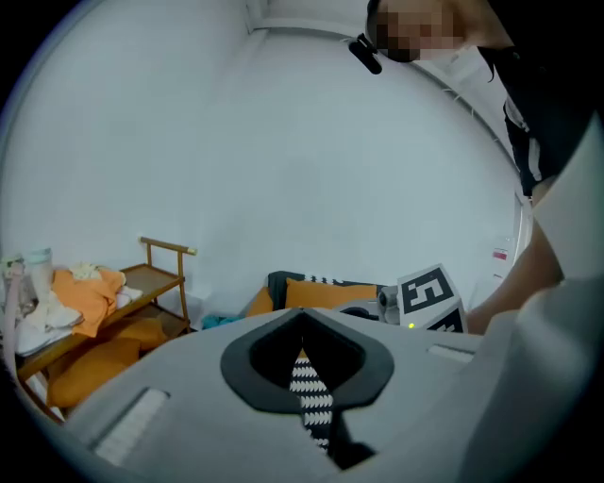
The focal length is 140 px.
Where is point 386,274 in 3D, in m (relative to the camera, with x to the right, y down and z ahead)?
(0.578, 0.250, 0.894)

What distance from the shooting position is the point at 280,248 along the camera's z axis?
2.774 ft

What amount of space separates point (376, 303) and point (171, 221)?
107.6 cm

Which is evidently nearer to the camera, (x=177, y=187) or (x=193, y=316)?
(x=177, y=187)

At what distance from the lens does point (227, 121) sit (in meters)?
0.710

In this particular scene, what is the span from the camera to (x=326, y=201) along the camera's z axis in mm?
825

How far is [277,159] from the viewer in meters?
0.781

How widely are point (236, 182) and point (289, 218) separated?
1.288 feet

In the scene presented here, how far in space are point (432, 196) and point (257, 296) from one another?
144.3 centimetres

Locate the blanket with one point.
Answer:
(307, 388)

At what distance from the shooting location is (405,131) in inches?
30.99

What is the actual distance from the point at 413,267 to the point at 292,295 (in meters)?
0.911

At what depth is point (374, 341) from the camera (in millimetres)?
56

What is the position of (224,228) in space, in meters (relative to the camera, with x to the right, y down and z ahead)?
(-0.489, -0.065, 0.809)

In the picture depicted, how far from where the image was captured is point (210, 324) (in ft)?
2.265

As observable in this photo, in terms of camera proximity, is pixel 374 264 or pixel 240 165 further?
pixel 374 264

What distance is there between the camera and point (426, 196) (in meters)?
0.851
